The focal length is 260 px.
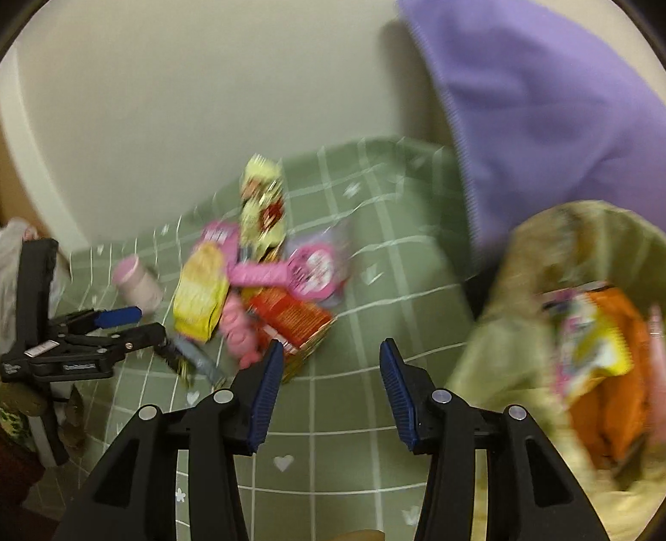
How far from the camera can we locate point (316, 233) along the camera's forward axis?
0.255m

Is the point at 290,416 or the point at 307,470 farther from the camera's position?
the point at 290,416

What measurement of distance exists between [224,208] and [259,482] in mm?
279

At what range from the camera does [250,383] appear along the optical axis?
0.267 feet

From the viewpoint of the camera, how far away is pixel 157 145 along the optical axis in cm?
25.6

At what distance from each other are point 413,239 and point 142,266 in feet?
1.042

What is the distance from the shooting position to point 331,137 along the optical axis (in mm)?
273

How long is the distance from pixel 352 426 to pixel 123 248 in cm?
44.4

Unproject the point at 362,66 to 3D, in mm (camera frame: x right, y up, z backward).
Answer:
(31, 215, -215)

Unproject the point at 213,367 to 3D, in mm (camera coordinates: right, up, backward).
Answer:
(-114, -91, -221)

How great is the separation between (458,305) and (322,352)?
11.8 centimetres

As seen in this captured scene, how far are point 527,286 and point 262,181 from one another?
242mm

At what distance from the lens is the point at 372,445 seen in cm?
15.9

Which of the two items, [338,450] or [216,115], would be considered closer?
[338,450]

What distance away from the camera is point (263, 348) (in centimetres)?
21.3

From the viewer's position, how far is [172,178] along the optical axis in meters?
0.292

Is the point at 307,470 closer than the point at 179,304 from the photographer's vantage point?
Yes

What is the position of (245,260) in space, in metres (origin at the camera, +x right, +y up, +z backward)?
(-0.083, 0.010, -0.241)

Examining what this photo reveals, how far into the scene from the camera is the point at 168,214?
1.078 feet

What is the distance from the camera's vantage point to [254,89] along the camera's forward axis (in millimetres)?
228

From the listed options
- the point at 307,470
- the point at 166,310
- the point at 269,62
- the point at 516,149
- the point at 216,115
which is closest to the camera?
the point at 307,470

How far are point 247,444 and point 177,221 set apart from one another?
0.356 metres

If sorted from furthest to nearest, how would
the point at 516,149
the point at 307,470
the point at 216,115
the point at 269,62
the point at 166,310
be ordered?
the point at 166,310, the point at 216,115, the point at 269,62, the point at 516,149, the point at 307,470
